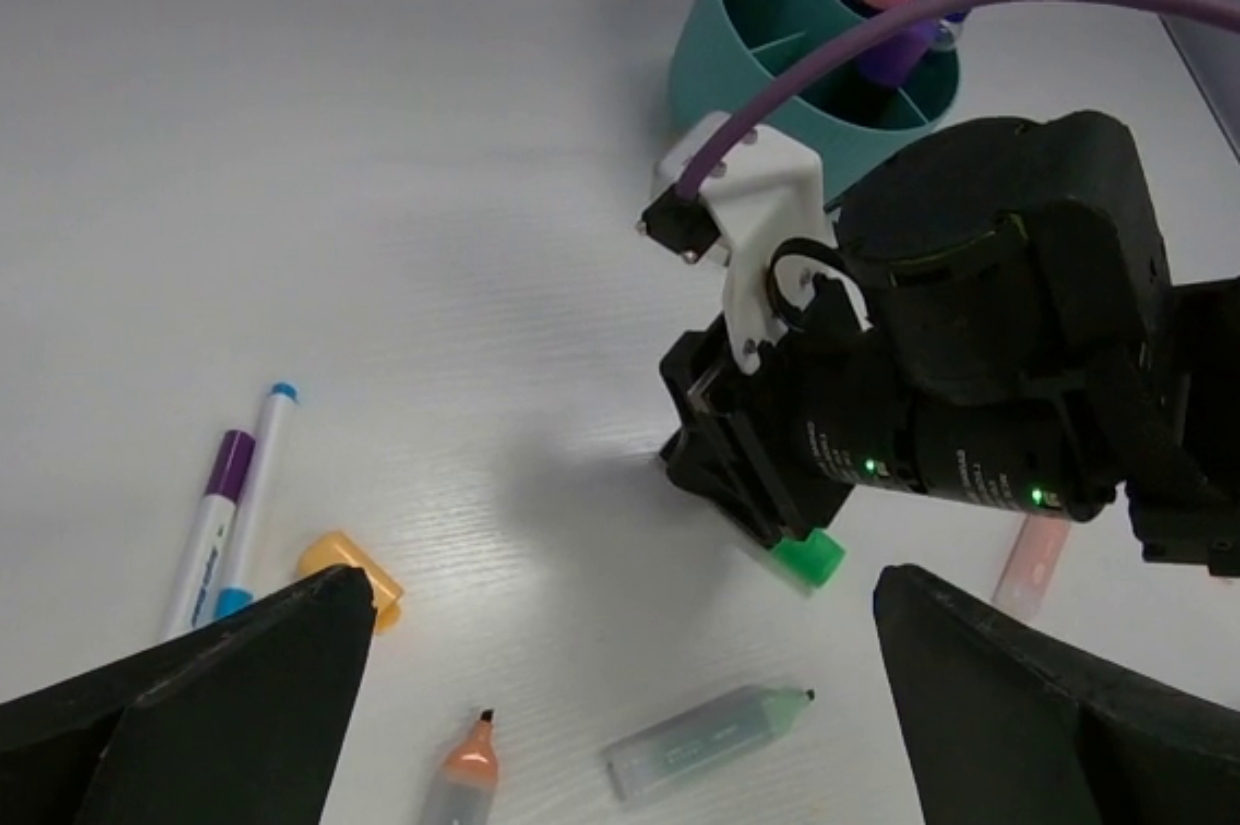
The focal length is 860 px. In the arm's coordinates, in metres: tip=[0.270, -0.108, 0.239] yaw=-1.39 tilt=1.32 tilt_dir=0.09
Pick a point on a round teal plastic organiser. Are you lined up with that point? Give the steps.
Round teal plastic organiser: at (767, 7)
Where the gripper would land if lowered straight down: (462, 743)
Offset right in the image ≈ 0.120 m
Offset up in the image ≈ 0.375 m
Image right, in the arm's axes = (cos(yaw), sin(yaw)) = (cos(-1.39), sin(-1.39)) = (0.180, -0.984)
Image up, in the arm's axes = (-sin(yaw), cos(yaw)) = (0.984, 0.180)
Move = offset right · image right + offset up · image up = 0.120 · (0.180, -0.984) + 0.375 · (0.984, 0.180) = (0.391, -0.051) m
Goal = tip + move = (0.270, -0.108) + (0.391, -0.051) = (0.661, -0.159) m
Length of the move = √(0.391² + (-0.051)²) = 0.394 m
Lined up (within 0.02 m)? 0.394 ≥ 0.02, so no
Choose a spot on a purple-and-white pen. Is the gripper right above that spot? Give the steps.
Purple-and-white pen: at (234, 455)
Where the gripper would land if lowered straight down: (462, 743)
Offset right in the image ≈ -0.102 m
Offset up in the image ≈ 0.108 m
Image right, in the arm's axes = (cos(yaw), sin(yaw)) = (cos(-1.39), sin(-1.39)) = (0.180, -0.984)
Image up, in the arm's axes = (-sin(yaw), cos(yaw)) = (0.984, 0.180)
Move = offset right · image right + offset up · image up = -0.102 · (0.180, -0.984) + 0.108 · (0.984, 0.180) = (0.088, 0.120) m
Goal = tip + move = (0.270, -0.108) + (0.088, 0.120) = (0.358, 0.012) m
Length of the move = √(0.088² + 0.120²) = 0.149 m
Lined up (within 0.02 m)? 0.149 ≥ 0.02, so no
